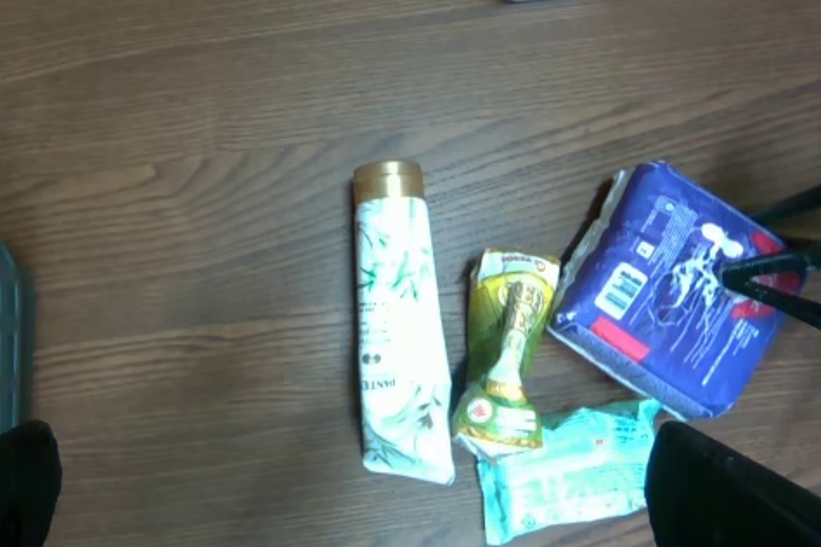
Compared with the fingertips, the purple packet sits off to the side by 20.7 centimetres right.
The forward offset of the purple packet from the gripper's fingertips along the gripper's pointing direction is 23.7 centimetres.
